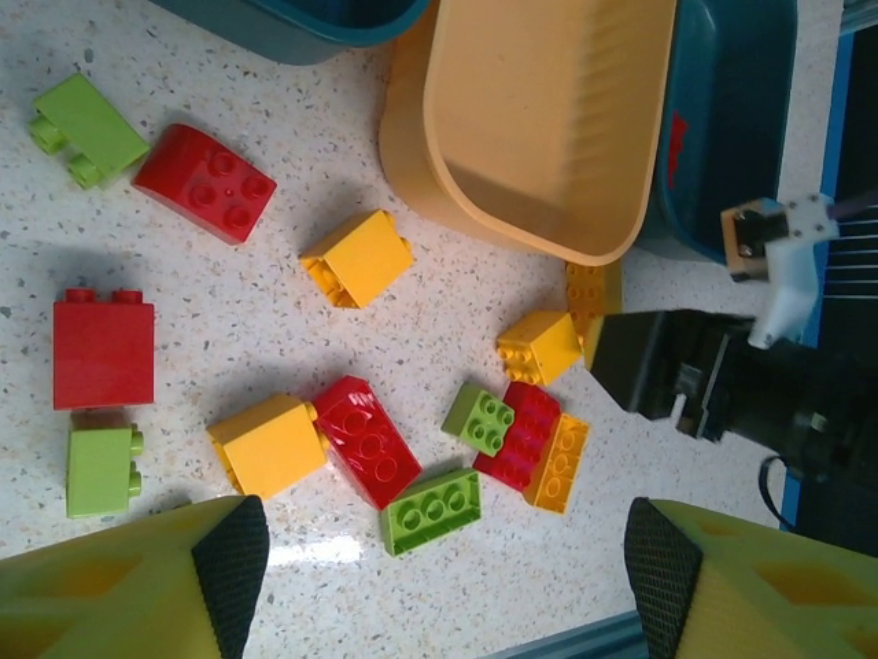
Operator: Which way should the lime green lego at pixel (74, 116) slide to reach the nearer side edge of the photo, left or right?
Robot: left
Operator: Which side of the lime green lego at pixel (74, 116), left or right from the camera's view, is farther from the small green brick at pixel (480, 419) for a hand to reach in?
Robot: left
Operator: If the items were numbered upward starting from the bottom of the picture, which of the lime green lego at pixel (74, 116) or the small green brick at pixel (480, 419) gets the smaller number?
Robot: the small green brick
